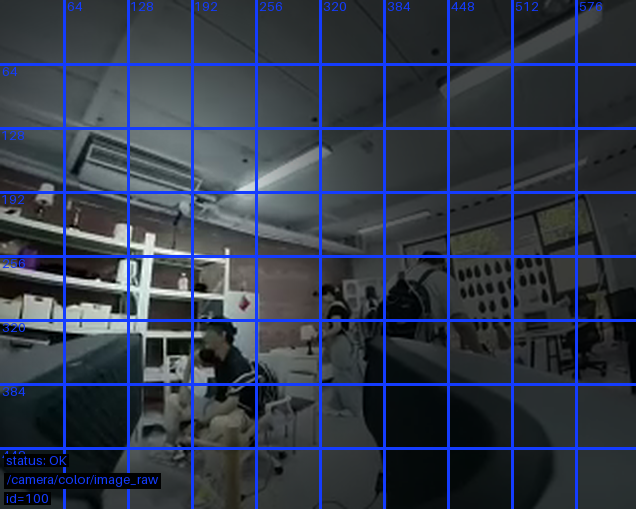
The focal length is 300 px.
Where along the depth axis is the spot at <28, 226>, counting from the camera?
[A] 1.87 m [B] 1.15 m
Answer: A
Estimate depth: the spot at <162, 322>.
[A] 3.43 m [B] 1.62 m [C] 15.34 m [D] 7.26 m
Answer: A
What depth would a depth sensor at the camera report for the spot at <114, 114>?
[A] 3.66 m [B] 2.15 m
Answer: B
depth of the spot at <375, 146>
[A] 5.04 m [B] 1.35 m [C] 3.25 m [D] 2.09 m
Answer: C
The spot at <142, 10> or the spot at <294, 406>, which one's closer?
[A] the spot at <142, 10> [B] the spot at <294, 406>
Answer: A
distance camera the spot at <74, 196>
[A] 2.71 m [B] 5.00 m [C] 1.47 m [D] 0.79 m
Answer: A
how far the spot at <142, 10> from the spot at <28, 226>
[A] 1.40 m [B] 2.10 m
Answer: B
